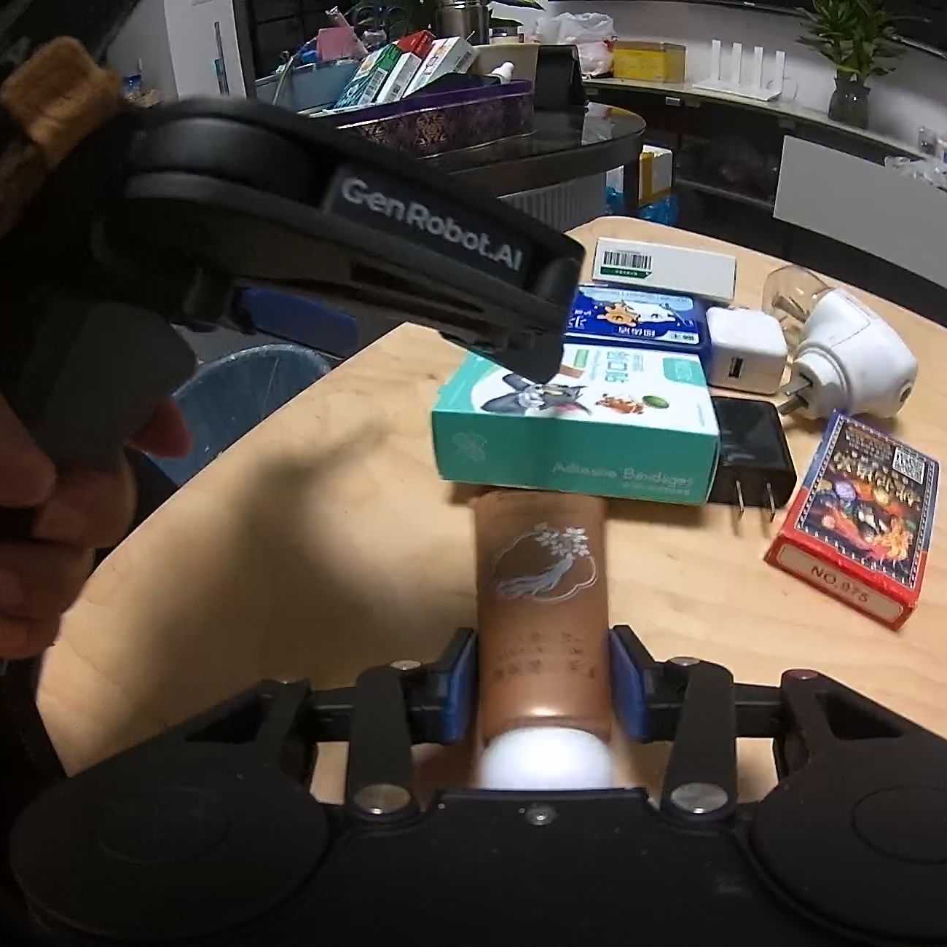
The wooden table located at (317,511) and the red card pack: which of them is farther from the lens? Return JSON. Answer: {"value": "wooden table"}
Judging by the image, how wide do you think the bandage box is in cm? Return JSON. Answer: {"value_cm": 9.9}
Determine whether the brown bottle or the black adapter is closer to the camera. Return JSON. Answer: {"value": "brown bottle"}
